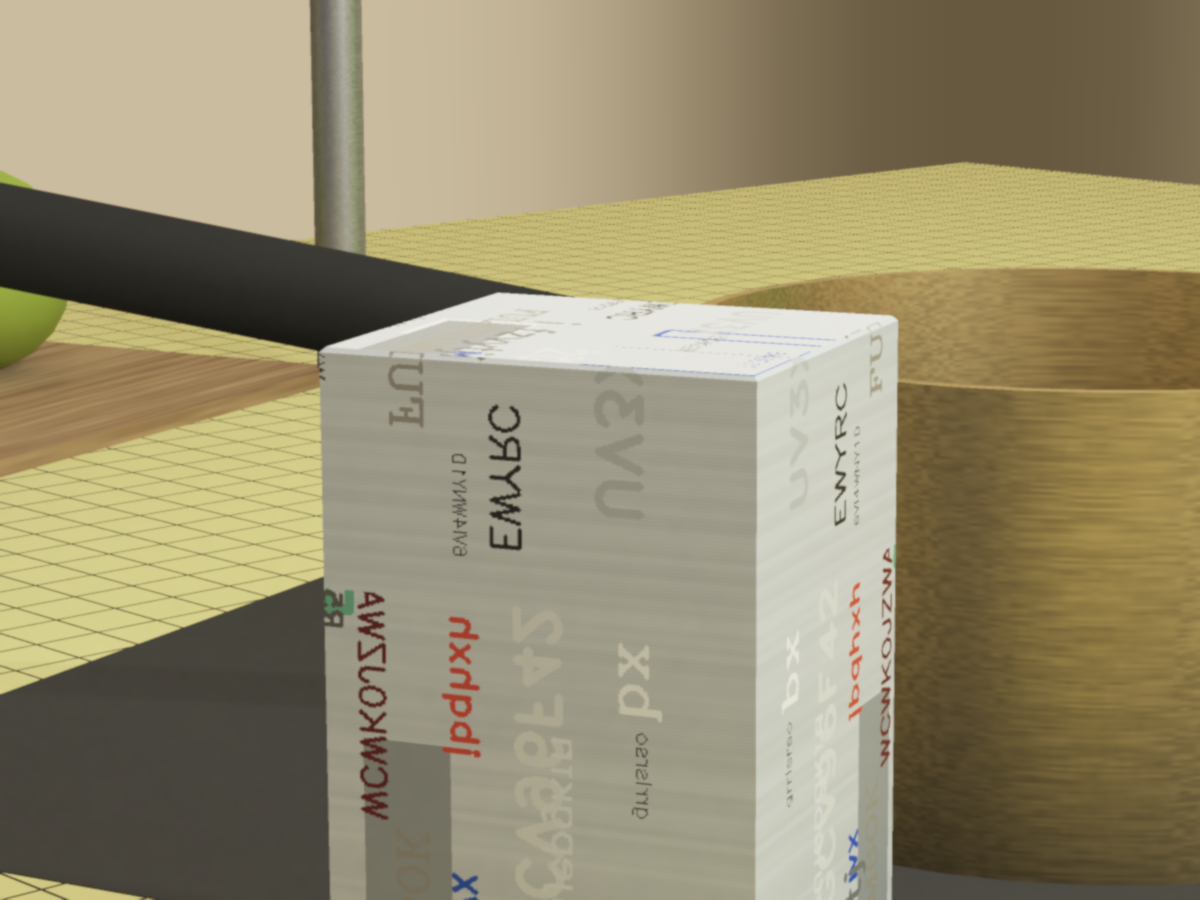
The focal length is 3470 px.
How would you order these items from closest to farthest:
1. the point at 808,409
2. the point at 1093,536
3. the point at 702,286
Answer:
1. the point at 808,409
2. the point at 1093,536
3. the point at 702,286

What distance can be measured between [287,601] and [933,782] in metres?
0.271

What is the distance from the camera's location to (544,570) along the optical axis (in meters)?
0.534

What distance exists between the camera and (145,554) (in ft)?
3.106

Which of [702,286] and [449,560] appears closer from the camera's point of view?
[449,560]

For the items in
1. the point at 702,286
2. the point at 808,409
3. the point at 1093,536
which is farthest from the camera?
the point at 702,286

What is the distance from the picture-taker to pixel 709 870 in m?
0.532

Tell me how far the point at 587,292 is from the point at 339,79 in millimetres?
262

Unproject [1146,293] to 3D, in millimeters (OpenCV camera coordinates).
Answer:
(126, -36, 797)

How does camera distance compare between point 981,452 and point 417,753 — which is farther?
point 981,452

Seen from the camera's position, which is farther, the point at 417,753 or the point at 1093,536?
the point at 1093,536

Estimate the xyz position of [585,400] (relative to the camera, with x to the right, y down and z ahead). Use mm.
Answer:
(-2, -8, 527)

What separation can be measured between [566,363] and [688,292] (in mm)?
907

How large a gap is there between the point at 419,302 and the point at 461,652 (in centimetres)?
19.3

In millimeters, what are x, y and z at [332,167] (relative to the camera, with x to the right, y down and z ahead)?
(-92, -98, 1199)

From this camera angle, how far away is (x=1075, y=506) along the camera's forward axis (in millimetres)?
642

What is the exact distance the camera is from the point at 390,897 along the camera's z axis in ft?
1.823

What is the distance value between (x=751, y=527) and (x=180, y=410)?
0.638 meters

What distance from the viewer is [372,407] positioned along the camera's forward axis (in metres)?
0.541

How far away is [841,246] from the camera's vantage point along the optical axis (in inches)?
61.93

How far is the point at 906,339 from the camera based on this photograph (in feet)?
2.613

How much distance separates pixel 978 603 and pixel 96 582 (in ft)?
1.091

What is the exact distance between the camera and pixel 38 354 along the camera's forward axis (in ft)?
4.104
